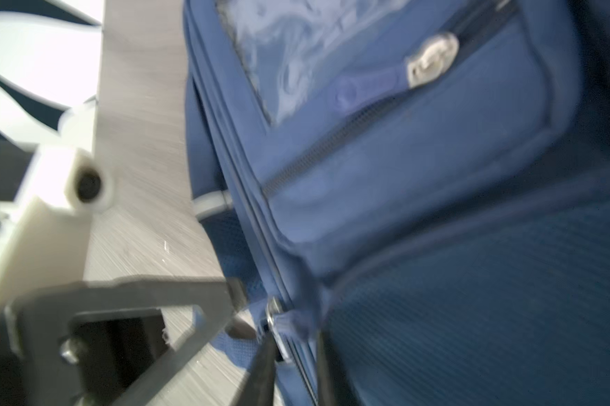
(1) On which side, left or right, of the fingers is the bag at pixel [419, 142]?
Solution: right
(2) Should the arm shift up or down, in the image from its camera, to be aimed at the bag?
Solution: up
